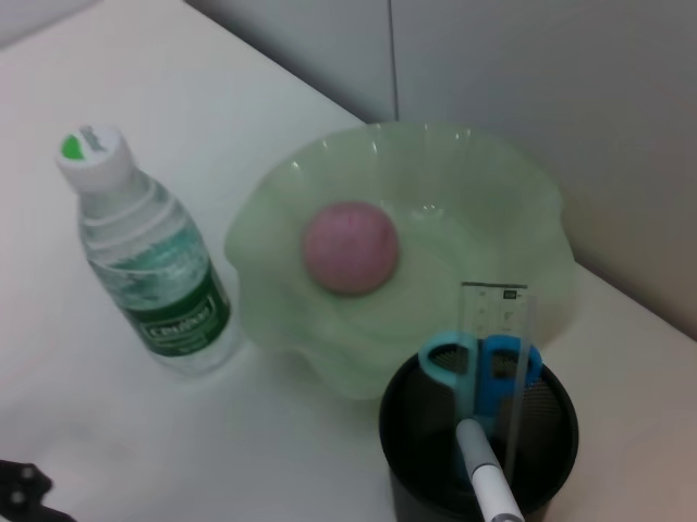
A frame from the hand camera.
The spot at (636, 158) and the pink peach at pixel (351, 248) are 17.2 cm apart.
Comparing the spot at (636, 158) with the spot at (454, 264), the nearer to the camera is the spot at (636, 158).
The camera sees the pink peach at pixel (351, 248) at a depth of 41.6 cm.
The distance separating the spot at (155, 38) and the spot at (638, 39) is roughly 49.0 cm.
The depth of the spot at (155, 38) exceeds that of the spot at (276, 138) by 10.8 cm.
